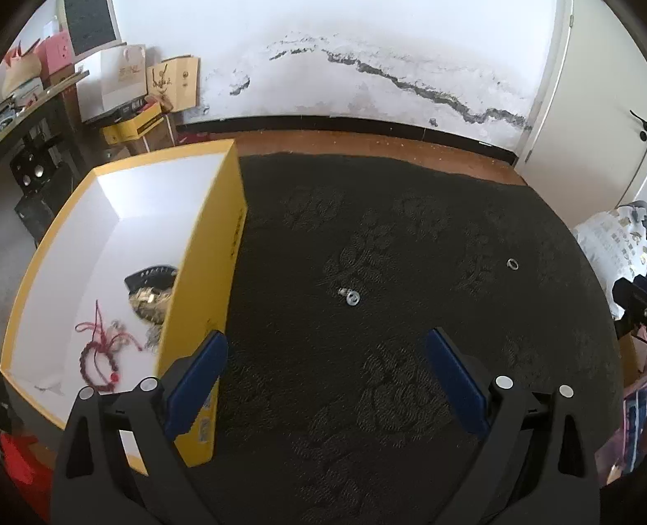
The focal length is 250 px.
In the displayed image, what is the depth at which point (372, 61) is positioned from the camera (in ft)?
3.505

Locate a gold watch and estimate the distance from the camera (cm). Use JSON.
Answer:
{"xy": [152, 296], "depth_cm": 19.6}

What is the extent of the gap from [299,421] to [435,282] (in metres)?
0.208

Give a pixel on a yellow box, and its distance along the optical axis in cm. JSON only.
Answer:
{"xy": [224, 224], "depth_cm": 22.9}

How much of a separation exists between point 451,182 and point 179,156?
434mm

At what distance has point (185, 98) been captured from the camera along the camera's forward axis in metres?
1.078

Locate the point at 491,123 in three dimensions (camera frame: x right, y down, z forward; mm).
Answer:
(1163, -951, 1261)

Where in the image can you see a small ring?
(353, 297)

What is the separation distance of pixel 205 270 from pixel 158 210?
214 millimetres

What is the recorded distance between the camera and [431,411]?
0.189m

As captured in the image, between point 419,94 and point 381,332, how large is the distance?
1.545 meters

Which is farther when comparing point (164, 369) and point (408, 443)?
point (408, 443)

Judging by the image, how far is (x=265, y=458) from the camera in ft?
0.528

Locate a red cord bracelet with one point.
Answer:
(96,360)

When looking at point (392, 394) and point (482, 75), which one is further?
point (482, 75)

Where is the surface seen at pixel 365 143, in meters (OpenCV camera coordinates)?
(0.247, -0.705, 1.367)

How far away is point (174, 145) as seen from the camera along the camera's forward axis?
1.205 metres

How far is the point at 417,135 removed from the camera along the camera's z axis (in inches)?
55.66

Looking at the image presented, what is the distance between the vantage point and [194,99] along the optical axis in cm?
113.0

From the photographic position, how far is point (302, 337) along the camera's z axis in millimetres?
232

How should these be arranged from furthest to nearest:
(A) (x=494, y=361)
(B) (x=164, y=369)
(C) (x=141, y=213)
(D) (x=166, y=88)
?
(D) (x=166, y=88)
(C) (x=141, y=213)
(A) (x=494, y=361)
(B) (x=164, y=369)

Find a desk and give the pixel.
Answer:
[30, 108]
